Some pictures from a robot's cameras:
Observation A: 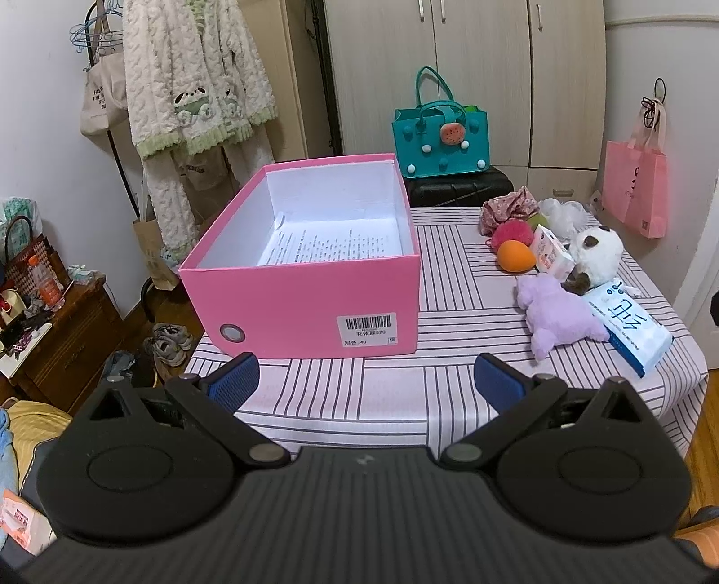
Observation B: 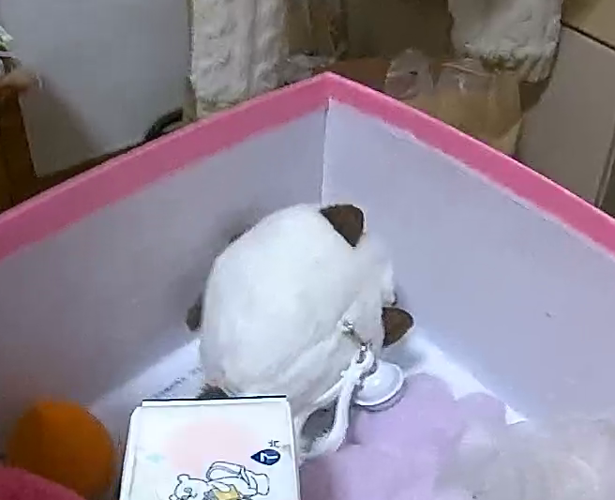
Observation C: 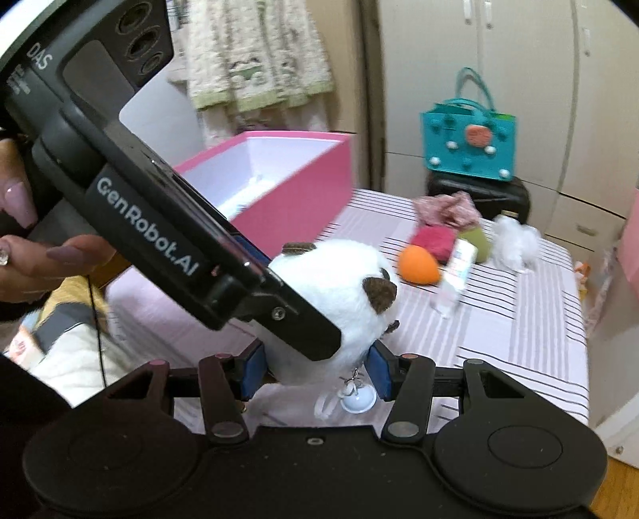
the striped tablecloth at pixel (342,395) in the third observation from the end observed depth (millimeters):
280
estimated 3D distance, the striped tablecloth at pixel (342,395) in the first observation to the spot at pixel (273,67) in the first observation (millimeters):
1238
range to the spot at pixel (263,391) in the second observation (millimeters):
246
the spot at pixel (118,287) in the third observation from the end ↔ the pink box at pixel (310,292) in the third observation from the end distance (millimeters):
1421
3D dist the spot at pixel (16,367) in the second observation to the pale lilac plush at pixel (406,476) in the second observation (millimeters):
147
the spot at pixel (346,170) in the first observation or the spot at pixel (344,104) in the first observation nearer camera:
spot at pixel (346,170) in the first observation
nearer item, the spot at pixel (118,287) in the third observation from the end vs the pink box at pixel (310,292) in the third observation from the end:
pink box at pixel (310,292) in the third observation from the end
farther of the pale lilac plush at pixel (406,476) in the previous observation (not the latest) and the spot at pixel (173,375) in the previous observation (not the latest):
spot at pixel (173,375) in the previous observation (not the latest)
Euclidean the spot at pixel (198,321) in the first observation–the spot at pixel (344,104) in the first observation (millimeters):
1079
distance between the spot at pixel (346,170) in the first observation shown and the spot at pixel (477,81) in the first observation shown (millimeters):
824
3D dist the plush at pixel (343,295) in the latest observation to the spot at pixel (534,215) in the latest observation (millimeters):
1166
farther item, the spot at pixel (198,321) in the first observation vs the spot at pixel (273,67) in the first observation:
spot at pixel (198,321) in the first observation
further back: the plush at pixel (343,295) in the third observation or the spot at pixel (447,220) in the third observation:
spot at pixel (447,220) in the third observation
